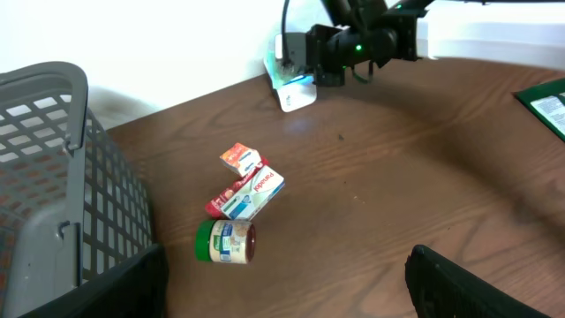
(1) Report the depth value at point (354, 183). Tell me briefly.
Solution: The depth is 55.5 cm.
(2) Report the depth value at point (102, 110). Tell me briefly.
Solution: The depth is 65.1 cm.
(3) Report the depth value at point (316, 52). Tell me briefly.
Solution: The depth is 48.2 cm.
